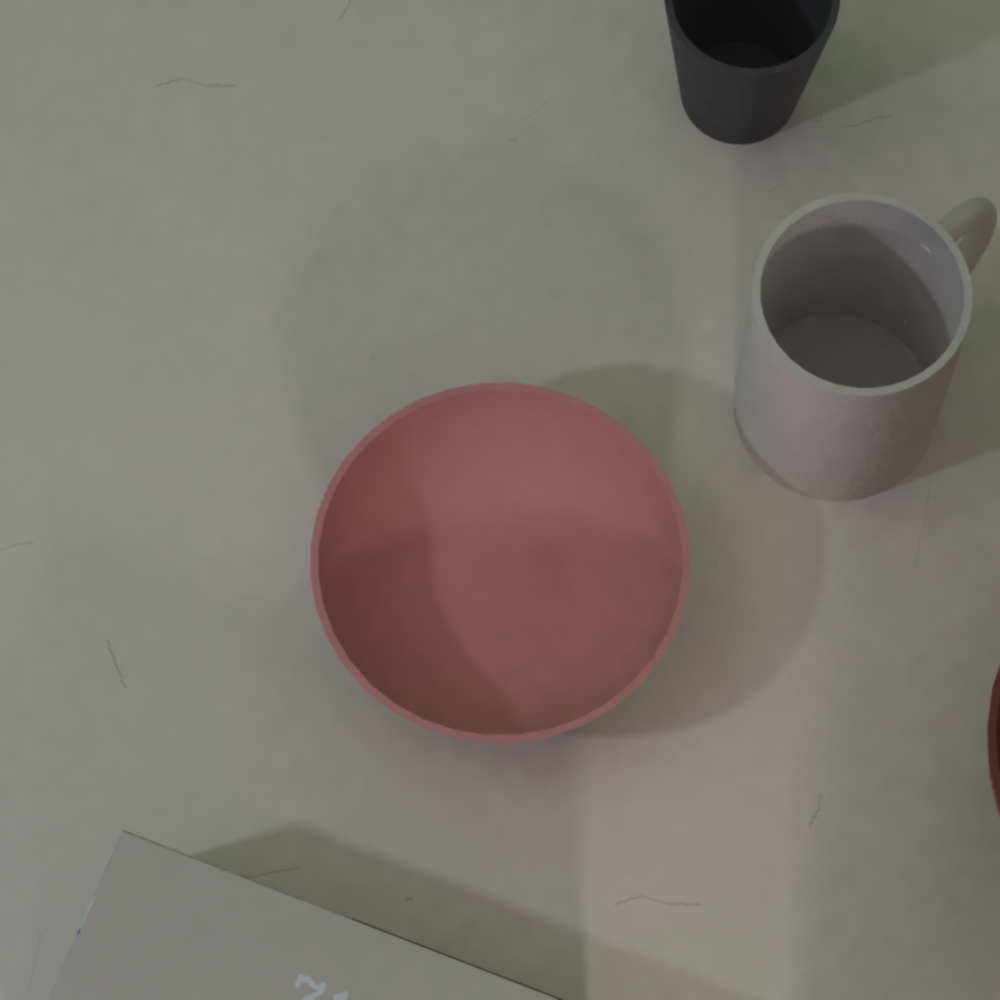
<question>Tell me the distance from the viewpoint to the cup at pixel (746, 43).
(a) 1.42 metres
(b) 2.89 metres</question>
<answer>(a)</answer>
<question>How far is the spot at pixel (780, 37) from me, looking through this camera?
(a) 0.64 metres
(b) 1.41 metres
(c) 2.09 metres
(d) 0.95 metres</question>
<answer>(b)</answer>
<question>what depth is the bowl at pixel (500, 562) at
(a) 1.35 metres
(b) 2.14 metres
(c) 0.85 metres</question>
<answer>(a)</answer>
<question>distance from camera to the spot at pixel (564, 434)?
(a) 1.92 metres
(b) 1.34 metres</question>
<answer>(b)</answer>
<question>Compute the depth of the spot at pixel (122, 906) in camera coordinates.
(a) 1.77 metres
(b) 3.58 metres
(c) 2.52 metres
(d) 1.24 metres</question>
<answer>(d)</answer>
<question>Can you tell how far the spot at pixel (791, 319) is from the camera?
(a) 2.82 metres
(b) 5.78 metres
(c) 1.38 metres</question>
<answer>(c)</answer>
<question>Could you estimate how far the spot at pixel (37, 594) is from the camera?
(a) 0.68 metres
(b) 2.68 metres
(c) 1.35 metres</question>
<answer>(c)</answer>
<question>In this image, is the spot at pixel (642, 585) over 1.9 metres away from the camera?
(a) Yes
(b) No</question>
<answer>(b)</answer>
